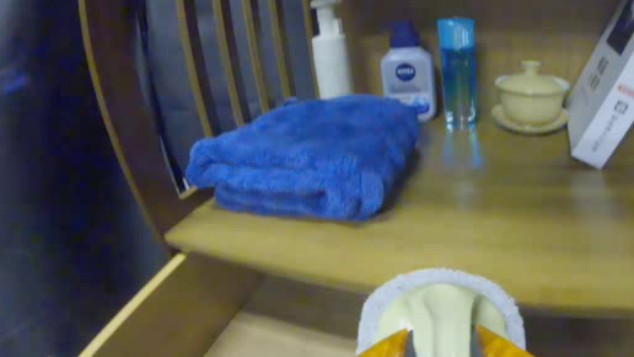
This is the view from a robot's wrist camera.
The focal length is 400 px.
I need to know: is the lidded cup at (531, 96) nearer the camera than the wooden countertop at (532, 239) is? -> No.
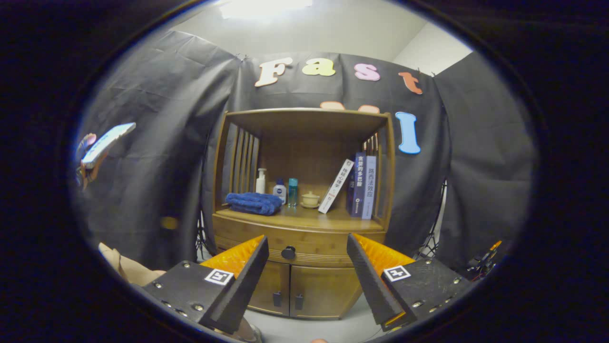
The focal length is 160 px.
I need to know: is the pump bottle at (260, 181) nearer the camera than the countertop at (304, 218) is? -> No.
